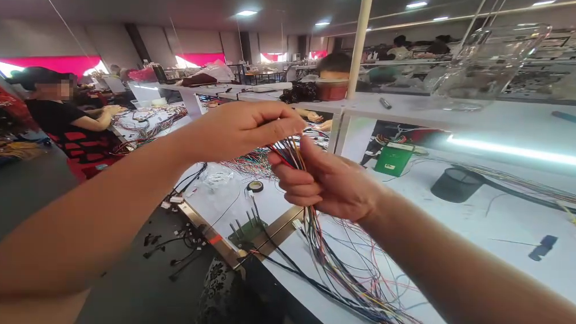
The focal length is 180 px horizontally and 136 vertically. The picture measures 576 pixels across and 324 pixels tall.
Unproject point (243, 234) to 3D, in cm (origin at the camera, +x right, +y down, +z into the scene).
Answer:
(-11.5, 24.3, 48.2)

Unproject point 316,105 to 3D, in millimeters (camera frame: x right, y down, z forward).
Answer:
(71, -190, 450)

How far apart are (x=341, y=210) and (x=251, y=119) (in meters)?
0.151

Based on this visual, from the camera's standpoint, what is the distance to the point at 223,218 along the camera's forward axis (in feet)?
1.699

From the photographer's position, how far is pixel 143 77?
1.204m

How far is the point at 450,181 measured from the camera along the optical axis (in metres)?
0.610

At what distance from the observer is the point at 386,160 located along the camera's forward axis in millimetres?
695

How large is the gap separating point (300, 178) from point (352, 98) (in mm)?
420

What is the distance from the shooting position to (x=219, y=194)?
0.556 meters

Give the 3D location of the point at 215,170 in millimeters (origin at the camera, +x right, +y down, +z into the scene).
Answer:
(-264, 43, 642)

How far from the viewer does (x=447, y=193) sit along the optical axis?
62.7cm

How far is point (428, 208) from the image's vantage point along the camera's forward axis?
62.6cm

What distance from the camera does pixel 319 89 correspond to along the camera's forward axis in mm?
466

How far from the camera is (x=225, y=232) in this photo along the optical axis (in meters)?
0.488
